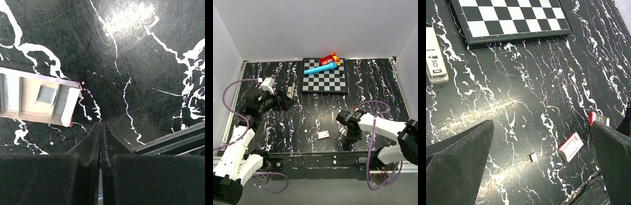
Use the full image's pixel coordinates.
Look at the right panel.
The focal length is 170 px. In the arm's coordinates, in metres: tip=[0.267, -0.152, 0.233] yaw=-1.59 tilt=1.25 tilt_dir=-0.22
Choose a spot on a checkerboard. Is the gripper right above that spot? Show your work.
Checkerboard: at (514, 17)
Spot straight below the gripper: (487, 142)
Offset right in the picture: about 0.024 m
Offset up in the picture: about 0.299 m
Picture right, in the arm's axes = (cos(yaw), sin(yaw)) = (cos(-1.59), sin(-1.59)) = (-0.019, -1.000)
Picture up, in the arm's axes = (-sin(yaw), cos(yaw)) = (1.000, -0.019)
Move = offset right * picture right + offset up * picture up = 0.024 * (-0.019, -1.000) + 0.299 * (1.000, -0.019) = (0.299, -0.030) m
Target = tip + move = (0.267, -0.152) + (0.299, -0.030) = (0.566, -0.182) m
Distance to move = sqrt(0.299^2 + (-0.030)^2) = 0.301 m
Lined up (within 0.02 m)? 0.301 >= 0.02, so no
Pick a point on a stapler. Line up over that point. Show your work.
Stapler: at (430, 47)
Spot straight below the gripper: (487, 142)
Offset right in the picture: about -0.120 m
Offset up in the picture: about 0.148 m
Picture right, in the arm's axes = (cos(yaw), sin(yaw)) = (cos(-1.59), sin(-1.59)) = (-0.019, -1.000)
Picture up, in the arm's axes = (-sin(yaw), cos(yaw)) = (1.000, -0.019)
Move = offset right * picture right + offset up * picture up = -0.120 * (-0.019, -1.000) + 0.148 * (1.000, -0.019) = (0.150, 0.117) m
Target = tip + move = (0.267, -0.152) + (0.150, 0.117) = (0.417, -0.035) m
Distance to move = sqrt(0.150^2 + 0.117^2) = 0.190 m
Lined up already (within 0.02 m)? 0.190 >= 0.02, so no
